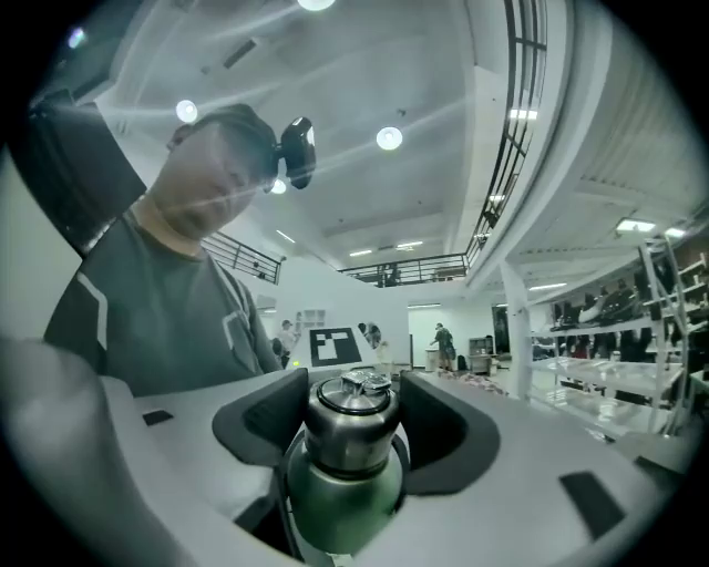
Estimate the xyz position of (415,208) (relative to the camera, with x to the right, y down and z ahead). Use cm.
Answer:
(200.9, -267.9, 502.5)

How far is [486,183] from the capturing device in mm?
3304

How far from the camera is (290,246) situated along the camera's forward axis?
7539mm

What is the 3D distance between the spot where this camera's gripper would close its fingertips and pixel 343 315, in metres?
3.964

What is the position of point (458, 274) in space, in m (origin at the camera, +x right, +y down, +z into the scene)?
(3.404, -0.527, 5.017)

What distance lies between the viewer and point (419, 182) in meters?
3.951

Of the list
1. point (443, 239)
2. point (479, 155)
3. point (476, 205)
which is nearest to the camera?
point (479, 155)

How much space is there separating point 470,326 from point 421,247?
403.3 cm

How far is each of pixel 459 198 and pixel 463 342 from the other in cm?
465.8

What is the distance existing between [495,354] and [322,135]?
310.90 inches

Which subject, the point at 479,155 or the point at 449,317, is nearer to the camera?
the point at 479,155

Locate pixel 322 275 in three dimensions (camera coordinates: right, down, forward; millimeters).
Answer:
(-877, -405, 4530)

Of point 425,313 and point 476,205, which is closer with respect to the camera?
point 476,205

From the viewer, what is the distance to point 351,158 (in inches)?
135.92

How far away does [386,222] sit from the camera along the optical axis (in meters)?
5.859

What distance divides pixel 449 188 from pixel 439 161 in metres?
1.026

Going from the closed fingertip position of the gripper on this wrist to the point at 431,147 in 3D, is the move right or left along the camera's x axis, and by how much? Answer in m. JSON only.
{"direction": "right", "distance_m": 1.708}

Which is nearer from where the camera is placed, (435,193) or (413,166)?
(413,166)

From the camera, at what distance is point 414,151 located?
306.0cm

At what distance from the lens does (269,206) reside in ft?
16.528

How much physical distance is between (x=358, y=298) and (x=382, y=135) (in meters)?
3.617

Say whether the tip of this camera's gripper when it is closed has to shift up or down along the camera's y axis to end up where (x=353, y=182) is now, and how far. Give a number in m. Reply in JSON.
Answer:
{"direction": "up", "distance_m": 3.053}

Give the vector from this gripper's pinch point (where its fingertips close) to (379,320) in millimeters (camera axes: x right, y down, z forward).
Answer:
(566, 648, 3661)

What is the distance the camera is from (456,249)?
267.98 inches

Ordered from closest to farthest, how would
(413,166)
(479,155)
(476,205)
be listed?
(479,155) < (413,166) < (476,205)

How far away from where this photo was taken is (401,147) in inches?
119.41

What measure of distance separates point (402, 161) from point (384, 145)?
0.784m
